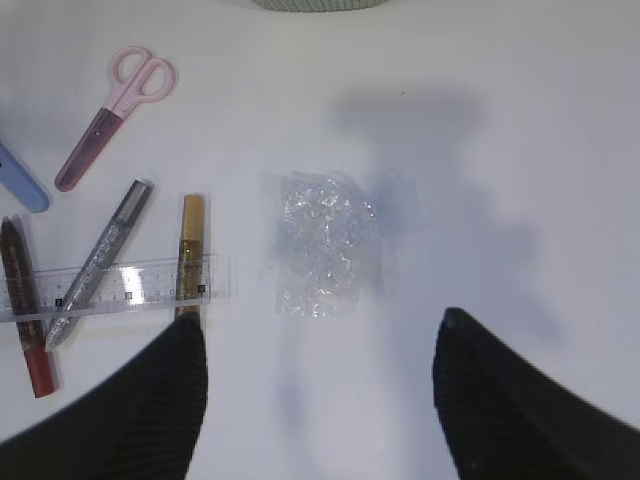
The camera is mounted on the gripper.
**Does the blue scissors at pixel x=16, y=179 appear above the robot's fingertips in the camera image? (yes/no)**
Yes.

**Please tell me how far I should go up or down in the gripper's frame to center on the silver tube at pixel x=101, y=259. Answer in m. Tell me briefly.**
Move the gripper 0.092 metres down.

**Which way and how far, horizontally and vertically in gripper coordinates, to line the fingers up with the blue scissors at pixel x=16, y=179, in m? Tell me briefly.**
Go 0.218 metres to the left and 0.051 metres down.

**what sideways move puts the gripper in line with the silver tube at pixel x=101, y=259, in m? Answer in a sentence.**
Relative to the jaws, the side-to-side position of the silver tube at pixel x=101, y=259 is 0.145 metres to the left.

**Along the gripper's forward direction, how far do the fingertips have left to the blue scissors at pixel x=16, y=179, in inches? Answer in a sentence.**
In the pointing direction, the distance still to close between the jaws and the blue scissors at pixel x=16, y=179 is 10.0 inches.

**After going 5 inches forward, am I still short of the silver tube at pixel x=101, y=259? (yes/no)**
yes

